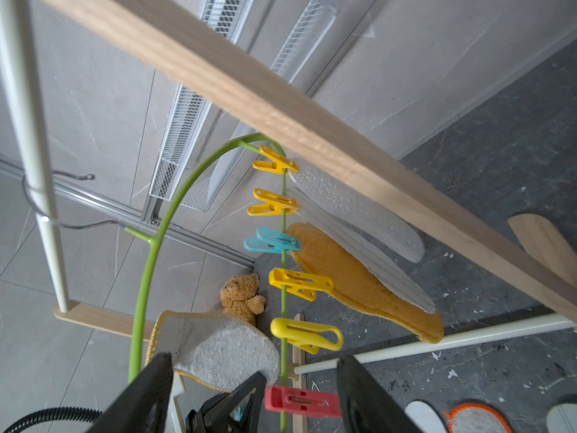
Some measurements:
If the robot's other arm moved the yellow clip near (301, 283) into line with this gripper, toward which side of the image would it move it?
1. left 2. right
1.
In this gripper-camera shot, is the blue clip near (271, 242) positioned within 200 millimetres of the fingertips, measured point to point?
1. Yes 2. No
1.
